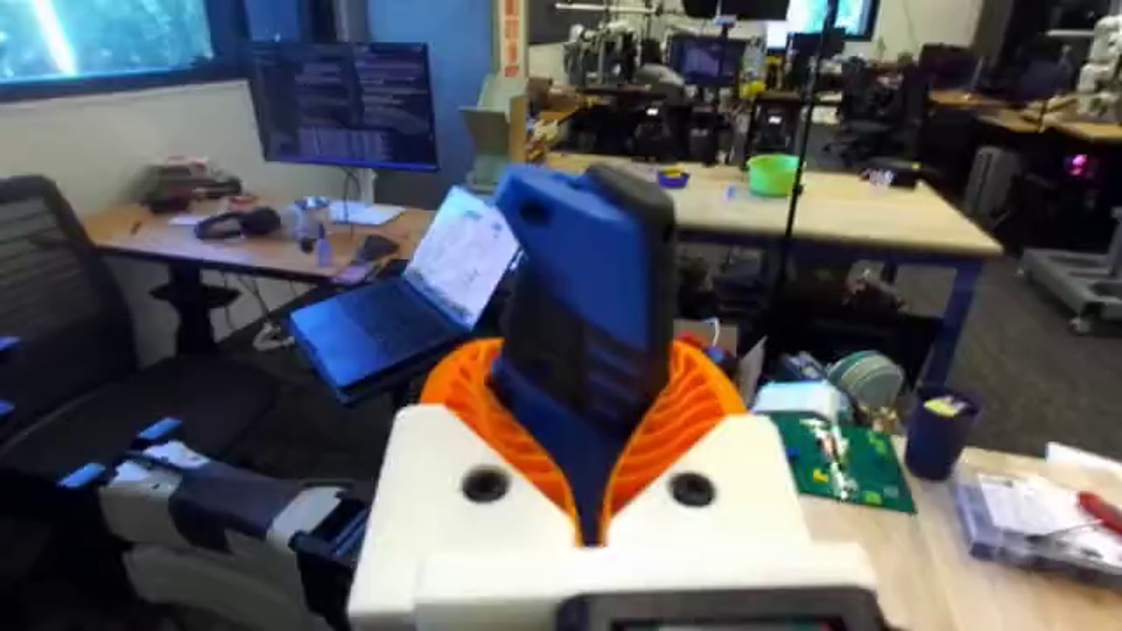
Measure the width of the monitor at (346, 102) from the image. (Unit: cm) Maybe 36.6 centimetres.
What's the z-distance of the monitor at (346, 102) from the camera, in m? It's 1.962 metres away.
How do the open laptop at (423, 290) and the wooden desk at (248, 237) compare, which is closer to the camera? Should be the open laptop.
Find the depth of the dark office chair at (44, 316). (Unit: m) I'd estimate 1.611 metres.
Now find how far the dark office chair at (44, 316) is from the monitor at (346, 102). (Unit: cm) I get 97.6 centimetres.
